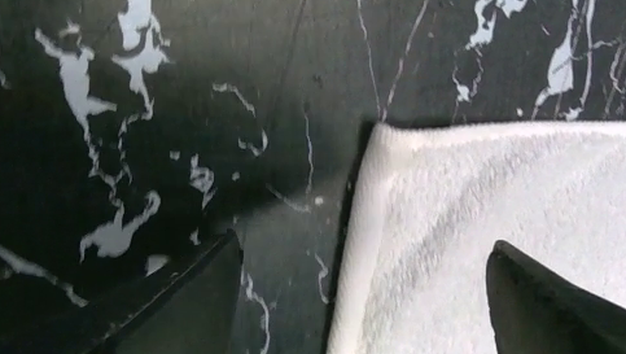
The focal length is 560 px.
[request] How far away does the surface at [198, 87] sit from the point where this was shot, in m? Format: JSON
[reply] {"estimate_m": 0.145}
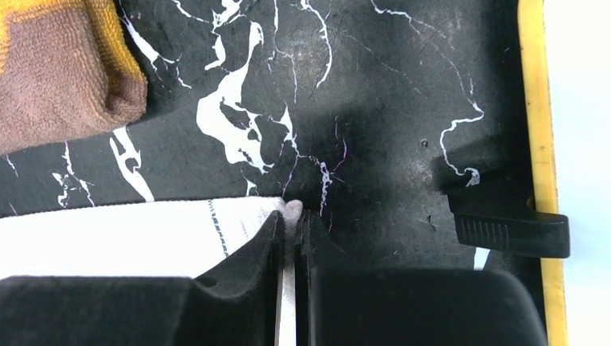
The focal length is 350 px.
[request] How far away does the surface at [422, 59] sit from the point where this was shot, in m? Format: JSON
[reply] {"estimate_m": 0.124}
